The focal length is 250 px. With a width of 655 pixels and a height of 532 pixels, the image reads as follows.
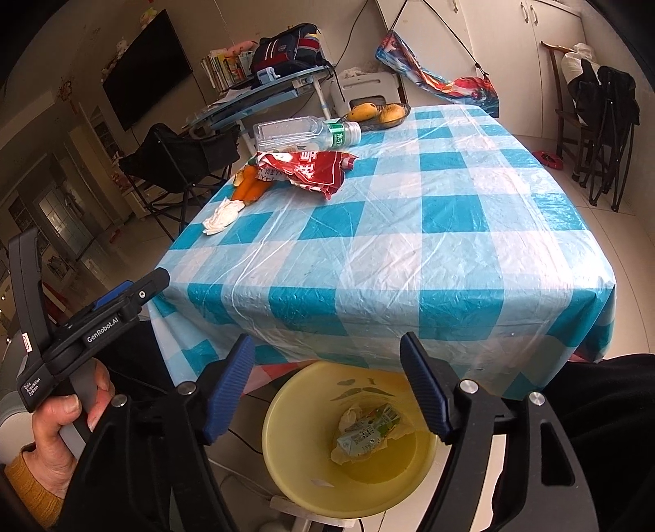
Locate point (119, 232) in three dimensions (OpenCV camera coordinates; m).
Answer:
(-2.838, -0.577, 2.534)

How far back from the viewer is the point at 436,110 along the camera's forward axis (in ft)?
1.281

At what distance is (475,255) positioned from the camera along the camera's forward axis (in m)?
0.148

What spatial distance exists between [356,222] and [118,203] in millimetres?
4017

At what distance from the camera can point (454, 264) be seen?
0.150 metres

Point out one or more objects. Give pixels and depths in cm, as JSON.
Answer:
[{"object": "round yellow plastic bin", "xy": [287, 463], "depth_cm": 26.9}, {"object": "blue-and-white checked counter", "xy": [409, 246], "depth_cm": 17.5}]

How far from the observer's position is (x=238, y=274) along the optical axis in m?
0.217

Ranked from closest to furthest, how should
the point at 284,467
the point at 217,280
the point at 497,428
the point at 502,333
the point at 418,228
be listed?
the point at 497,428 → the point at 502,333 → the point at 418,228 → the point at 217,280 → the point at 284,467

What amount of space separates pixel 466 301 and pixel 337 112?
136.9cm

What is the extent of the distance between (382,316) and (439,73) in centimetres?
130.0

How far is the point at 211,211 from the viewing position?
13.70 inches

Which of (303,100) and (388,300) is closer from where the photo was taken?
(388,300)

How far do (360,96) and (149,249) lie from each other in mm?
1754

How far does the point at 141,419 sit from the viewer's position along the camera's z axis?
0.183ft

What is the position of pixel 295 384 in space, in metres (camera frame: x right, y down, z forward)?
(-0.042, 0.148, 0.314)

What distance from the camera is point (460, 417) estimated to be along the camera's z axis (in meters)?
0.061

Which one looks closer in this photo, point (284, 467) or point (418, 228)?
point (418, 228)

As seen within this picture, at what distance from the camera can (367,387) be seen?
1.256 ft
